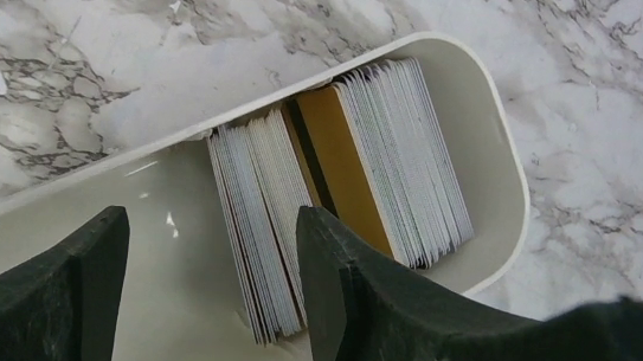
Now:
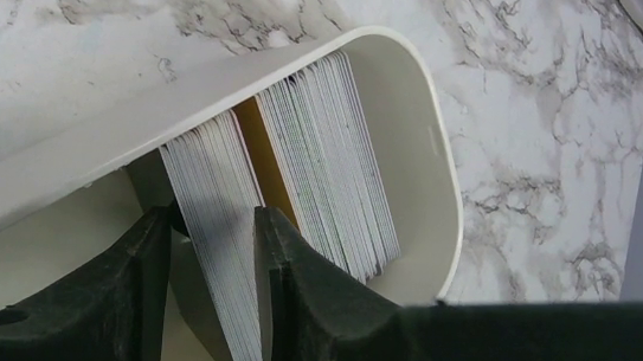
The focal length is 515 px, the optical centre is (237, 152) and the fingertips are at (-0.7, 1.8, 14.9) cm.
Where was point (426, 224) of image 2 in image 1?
[494, 207]
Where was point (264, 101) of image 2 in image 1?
[342, 92]
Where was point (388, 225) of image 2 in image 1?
[462, 210]
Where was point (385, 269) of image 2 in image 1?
[458, 248]
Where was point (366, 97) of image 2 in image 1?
[435, 95]
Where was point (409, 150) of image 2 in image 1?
[474, 141]
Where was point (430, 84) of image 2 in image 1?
[492, 85]
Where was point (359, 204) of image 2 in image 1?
[431, 187]
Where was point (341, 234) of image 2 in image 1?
[414, 212]
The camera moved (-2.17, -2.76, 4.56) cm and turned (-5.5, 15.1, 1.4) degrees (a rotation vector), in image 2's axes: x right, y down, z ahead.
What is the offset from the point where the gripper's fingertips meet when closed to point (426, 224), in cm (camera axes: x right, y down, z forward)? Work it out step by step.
Same point in image 1: (494, 207)
Lens distortion: small
Without the rotation = (494, 207) rotated by (5.5, -15.1, -1.4) degrees = (341, 150)
Shift in x = 341 - 426 = -85 px
Pixels from centre = 341 - 237 = 104 px
Depth = (focal length * move right - pixels from centre * move ahead) / shift = (515 * (-2.17) - 104 * 4.56) / (-85) = (-1117.55 - 474.24) / (-85) = -1591.79 / (-85) = 18.7 cm
Right of the camera = (x - centre x) * depth / focal length = (426 - 237) * 18.7 / 515 = 6.9 cm
Down from the camera = (y - centre y) * depth / focal length = (224 - 152) * 18.7 / 515 = 2.6 cm
From the fingertips = (right, down, depth) - fingertips = (6.9, 2.6, 18.7) - (-0.7, 1.8, 14.9) = (7.6, 0.8, 3.8) cm
Between the fingers? no
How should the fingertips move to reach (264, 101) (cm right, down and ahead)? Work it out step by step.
Same point in image 1: (342, 92)
Lens distortion: small
Without the rotation = (342, 92) rotated by (5.5, -15.1, -1.4) degrees = (203, 42)
Shift in x = 203 - 264 = -61 px
Pixels from centre = 203 - 237 = -34 px
Depth = (focal length * move right - pixels from centre * move ahead) / shift = (515 * (-2.17) - (-34) * 4.56) / (-61) = (-1117.55 - (-155.04)) / (-61) = -962.51 / (-61) = 15.8 cm
Right of the camera = (x - centre x) * depth / focal length = (264 - 237) * 15.8 / 515 = 0.8 cm
Down from the camera = (y - centre y) * depth / focal length = (101 - 152) * 15.8 / 515 = -1.6 cm
From the fingertips = (right, down, depth) - fingertips = (0.8, -1.6, 15.8) - (-0.7, 1.8, 14.9) = (1.5, -3.4, 0.9) cm
Between the fingers? no
